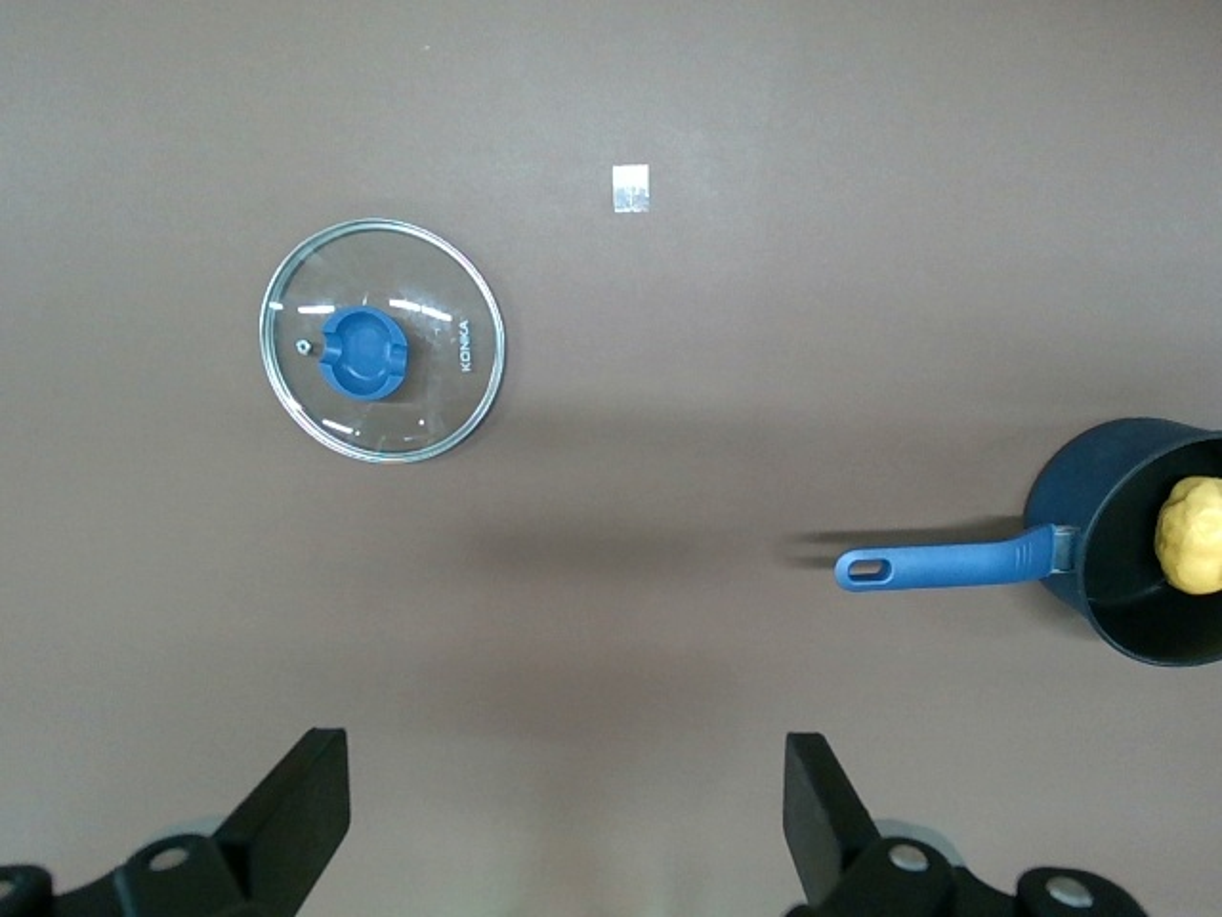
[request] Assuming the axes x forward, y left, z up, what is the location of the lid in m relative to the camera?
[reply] 0.489, 0.155, 0.069
